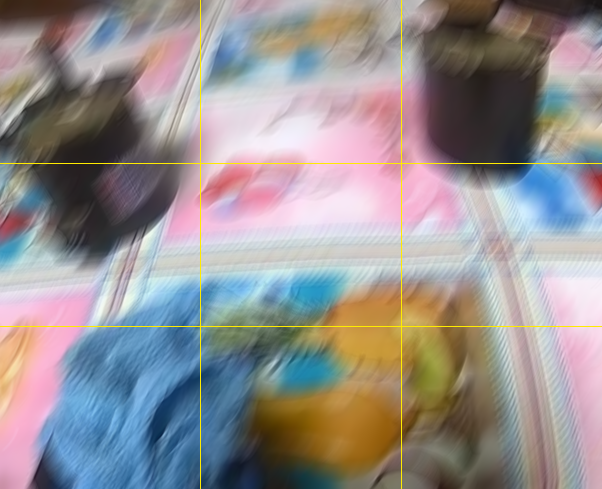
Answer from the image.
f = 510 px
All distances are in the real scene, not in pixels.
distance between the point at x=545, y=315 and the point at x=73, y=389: 156 mm
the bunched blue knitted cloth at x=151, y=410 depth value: 96 mm
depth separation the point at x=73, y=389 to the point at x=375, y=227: 104 mm
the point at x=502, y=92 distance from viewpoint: 195 mm
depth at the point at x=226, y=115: 291 mm
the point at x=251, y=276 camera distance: 197 mm
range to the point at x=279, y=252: 204 mm
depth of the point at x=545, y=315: 169 mm
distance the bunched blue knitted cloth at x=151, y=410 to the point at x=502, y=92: 182 mm
